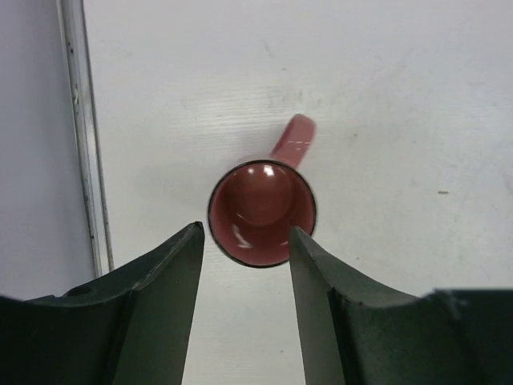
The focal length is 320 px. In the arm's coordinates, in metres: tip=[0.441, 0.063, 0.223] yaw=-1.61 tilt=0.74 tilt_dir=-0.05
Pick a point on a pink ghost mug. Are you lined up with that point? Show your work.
Pink ghost mug: at (262, 198)
Spot straight below the gripper: (250, 198)
Offset right in the picture: about 0.011 m
Offset up in the picture: about 0.000 m
Picture right, in the arm's axes = (cos(yaw), sin(yaw)) = (cos(-1.61), sin(-1.61)) = (-0.039, -0.999)
Picture up, in the arm's axes = (-sin(yaw), cos(yaw)) = (0.999, -0.039)
Move = offset right * picture right + offset up * picture up = 0.011 * (-0.039, -0.999) + 0.000 * (0.999, -0.039) = (0.000, -0.011) m
Goal = tip + move = (0.441, 0.063) + (0.000, -0.011) = (0.441, 0.052) m
Distance to move = sqrt(0.000^2 + (-0.011)^2) = 0.011 m
Lined up (within 0.02 m)? 0.011 < 0.02, so yes
